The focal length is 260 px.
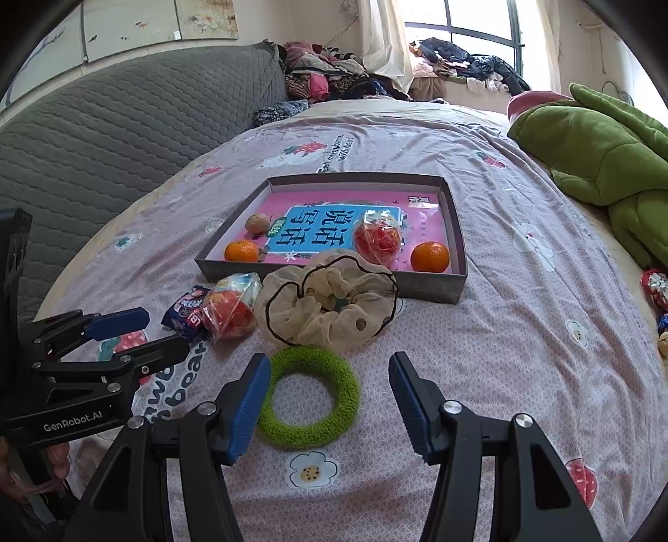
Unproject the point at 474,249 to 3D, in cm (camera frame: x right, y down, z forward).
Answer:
(17.2, -5.2, 27.3)

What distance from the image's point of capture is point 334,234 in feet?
1.043

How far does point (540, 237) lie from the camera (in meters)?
0.268

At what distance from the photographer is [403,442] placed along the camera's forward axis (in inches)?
5.73

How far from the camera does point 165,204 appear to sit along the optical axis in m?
0.493

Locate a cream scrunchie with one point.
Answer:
(326, 308)

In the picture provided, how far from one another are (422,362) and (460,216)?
241mm

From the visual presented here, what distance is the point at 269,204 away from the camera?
0.406 meters

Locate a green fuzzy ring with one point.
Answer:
(309, 400)

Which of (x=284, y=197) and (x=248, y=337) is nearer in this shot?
(x=248, y=337)

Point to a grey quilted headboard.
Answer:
(104,138)

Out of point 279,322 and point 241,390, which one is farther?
point 279,322

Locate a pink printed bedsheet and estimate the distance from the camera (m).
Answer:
(521,333), 0.184 m

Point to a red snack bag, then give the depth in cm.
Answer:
(376, 237), 23.4 cm

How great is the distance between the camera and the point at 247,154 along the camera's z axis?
24.73 inches

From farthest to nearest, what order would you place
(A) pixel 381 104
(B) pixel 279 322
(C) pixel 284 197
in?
(A) pixel 381 104
(C) pixel 284 197
(B) pixel 279 322

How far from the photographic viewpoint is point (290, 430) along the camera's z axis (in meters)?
0.147

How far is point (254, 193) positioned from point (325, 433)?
37.5 cm

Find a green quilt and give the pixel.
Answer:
(605, 154)

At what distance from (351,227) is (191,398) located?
268 mm

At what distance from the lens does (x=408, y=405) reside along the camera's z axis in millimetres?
88

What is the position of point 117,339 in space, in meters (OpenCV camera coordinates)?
(-0.269, 0.060, 0.233)

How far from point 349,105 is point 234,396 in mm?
1539
